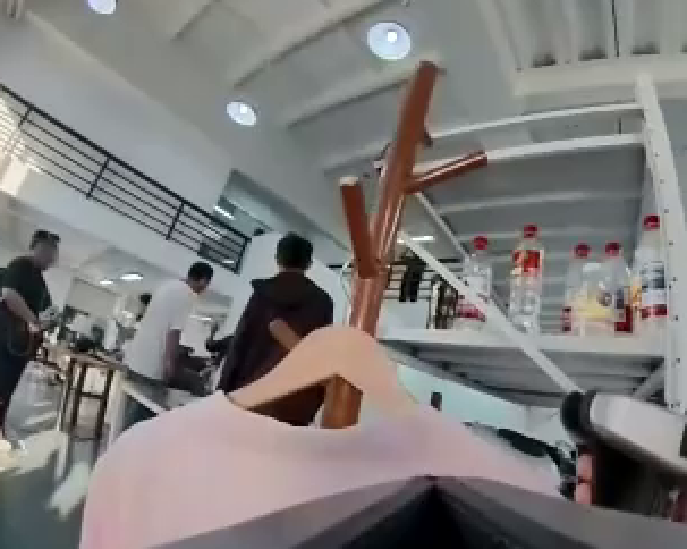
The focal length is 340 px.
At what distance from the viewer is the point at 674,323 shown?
32.9 cm

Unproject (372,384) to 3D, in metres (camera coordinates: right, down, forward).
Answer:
(0.021, 0.085, 0.256)

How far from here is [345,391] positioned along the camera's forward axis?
291mm

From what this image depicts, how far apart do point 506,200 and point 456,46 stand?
83.6 centimetres

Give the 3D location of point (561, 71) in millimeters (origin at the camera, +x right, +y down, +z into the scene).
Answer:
(950, -996, 1292)

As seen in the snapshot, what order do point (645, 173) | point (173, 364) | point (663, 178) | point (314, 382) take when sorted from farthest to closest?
point (173, 364), point (645, 173), point (663, 178), point (314, 382)

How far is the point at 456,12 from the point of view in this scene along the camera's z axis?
1.098 meters

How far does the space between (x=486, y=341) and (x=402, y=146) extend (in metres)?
0.348

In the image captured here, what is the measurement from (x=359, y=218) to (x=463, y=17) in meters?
1.301

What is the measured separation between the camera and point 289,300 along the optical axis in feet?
5.619

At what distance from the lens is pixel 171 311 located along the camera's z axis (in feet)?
8.813

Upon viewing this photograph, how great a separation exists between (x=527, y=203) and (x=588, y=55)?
1.143m

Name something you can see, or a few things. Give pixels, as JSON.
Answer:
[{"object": "garment", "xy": [221, 466]}]

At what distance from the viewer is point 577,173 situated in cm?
65.4

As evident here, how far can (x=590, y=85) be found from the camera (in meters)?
1.173

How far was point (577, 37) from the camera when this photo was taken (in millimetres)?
1163

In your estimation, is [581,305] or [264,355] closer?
[581,305]

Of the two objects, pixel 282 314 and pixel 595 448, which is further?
pixel 282 314
